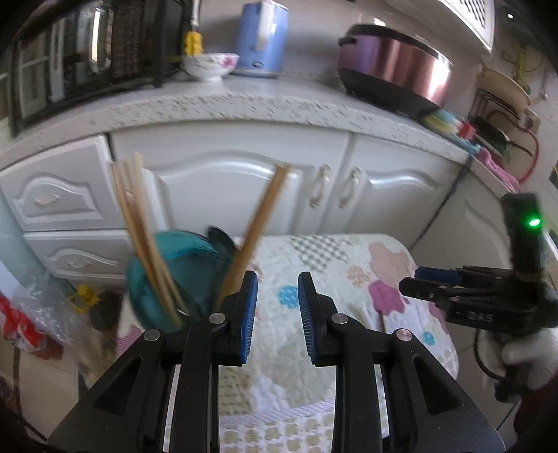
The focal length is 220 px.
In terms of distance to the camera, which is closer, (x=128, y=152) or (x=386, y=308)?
(x=128, y=152)

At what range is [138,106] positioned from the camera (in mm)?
231

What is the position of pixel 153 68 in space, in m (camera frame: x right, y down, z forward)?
(-0.223, -0.292, 0.263)

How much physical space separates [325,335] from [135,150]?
0.384 metres

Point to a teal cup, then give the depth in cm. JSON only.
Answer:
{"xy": [195, 270], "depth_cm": 23.4}

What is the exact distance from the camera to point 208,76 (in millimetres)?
346

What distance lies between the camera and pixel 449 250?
0.534m

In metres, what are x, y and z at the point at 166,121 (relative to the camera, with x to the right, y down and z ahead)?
(-0.163, -0.159, 0.262)

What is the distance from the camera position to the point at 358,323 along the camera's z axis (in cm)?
7.5

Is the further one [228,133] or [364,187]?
[364,187]

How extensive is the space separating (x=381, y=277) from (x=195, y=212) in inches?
15.66

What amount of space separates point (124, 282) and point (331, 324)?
63.4 cm

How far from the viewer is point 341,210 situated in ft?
1.622

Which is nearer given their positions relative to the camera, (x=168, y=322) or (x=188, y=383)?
(x=188, y=383)

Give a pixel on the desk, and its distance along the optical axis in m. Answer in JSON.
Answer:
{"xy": [243, 104], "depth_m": 0.271}

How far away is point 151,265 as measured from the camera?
19.3cm

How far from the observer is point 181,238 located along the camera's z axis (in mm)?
219

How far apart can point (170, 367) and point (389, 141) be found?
46.7 centimetres

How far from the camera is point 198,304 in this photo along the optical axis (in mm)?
212
